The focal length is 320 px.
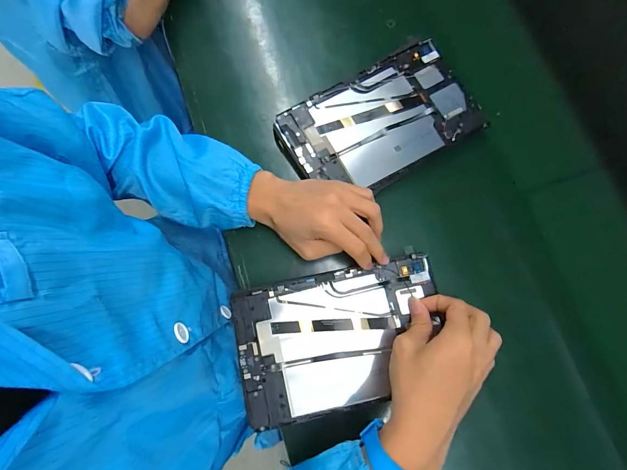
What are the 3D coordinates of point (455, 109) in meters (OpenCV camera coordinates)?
(0.186, -0.166, 0.420)

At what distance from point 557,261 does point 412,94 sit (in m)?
0.286

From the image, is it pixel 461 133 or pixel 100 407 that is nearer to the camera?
pixel 100 407

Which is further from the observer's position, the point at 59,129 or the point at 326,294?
the point at 326,294

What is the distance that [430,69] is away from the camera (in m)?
0.433

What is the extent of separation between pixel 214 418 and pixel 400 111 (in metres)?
0.418

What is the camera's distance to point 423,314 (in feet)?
1.180

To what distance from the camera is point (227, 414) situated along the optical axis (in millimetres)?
338

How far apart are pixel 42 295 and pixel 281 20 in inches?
18.85

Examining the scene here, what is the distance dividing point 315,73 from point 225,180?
0.793 ft

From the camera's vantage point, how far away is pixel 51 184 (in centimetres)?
22.4

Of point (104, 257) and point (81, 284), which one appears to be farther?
point (104, 257)

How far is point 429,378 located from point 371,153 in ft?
0.872

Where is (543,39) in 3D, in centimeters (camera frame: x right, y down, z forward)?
(57.4, -48.8, 80.0)

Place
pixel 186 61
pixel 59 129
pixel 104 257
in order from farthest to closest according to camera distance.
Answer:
pixel 186 61 > pixel 59 129 > pixel 104 257

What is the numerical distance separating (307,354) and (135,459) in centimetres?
19.3

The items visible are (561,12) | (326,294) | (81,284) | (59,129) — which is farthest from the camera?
(561,12)

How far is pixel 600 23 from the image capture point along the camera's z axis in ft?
2.421

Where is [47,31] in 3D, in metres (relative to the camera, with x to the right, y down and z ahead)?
(-0.351, -0.268, 0.396)

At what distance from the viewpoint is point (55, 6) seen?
37.5cm

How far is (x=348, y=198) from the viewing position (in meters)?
0.350

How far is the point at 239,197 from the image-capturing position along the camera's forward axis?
0.364m

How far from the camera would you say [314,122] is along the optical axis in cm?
41.9
